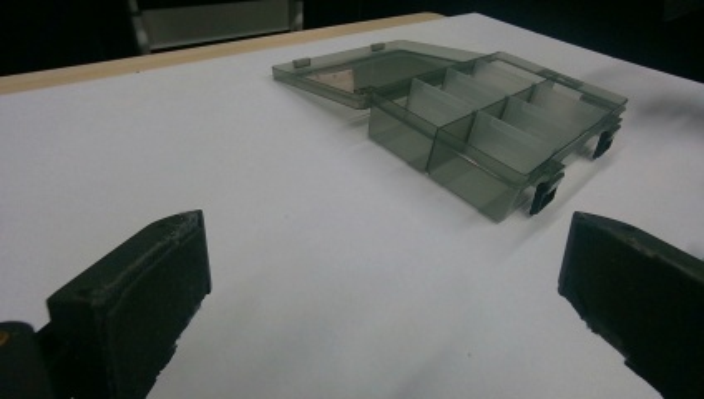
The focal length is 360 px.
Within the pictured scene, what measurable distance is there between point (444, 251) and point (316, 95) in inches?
8.24

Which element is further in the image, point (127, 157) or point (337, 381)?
point (127, 157)

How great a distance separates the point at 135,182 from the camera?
237 millimetres

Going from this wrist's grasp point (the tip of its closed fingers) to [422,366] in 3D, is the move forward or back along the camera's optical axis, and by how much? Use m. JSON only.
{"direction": "forward", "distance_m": 0.049}

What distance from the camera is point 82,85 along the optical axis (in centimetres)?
32.4

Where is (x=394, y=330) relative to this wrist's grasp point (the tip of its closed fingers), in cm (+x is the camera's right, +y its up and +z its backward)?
(1.1, -5.6, -6.1)

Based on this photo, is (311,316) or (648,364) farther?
(311,316)

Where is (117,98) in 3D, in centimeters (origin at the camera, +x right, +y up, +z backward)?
(-20.6, 8.8, -31.3)

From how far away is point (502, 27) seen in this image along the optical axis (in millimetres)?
595

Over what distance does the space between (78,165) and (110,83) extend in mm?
126

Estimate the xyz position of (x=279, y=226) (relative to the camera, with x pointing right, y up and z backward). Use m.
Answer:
(-0.044, -0.016, -0.219)

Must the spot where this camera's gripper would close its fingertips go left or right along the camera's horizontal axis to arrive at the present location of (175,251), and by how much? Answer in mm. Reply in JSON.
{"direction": "left", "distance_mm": 43}

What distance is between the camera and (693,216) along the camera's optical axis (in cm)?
26.6

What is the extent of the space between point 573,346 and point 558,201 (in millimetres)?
120

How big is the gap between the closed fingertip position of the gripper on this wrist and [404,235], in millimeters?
113

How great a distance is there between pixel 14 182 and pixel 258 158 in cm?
15.1

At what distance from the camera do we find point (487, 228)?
9.25 inches

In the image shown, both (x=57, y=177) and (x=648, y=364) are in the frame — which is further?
(x=57, y=177)

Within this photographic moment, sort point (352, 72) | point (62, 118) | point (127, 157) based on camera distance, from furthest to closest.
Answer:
point (352, 72)
point (62, 118)
point (127, 157)

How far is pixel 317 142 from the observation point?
29.1 centimetres

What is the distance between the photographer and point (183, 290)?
0.071 m

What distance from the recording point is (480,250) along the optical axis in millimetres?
220

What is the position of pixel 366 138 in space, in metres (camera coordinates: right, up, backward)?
(0.012, 0.051, -0.302)

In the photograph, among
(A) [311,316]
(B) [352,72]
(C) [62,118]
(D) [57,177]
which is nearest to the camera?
(A) [311,316]

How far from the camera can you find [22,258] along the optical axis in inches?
7.32

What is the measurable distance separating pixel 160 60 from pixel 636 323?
44.1 centimetres
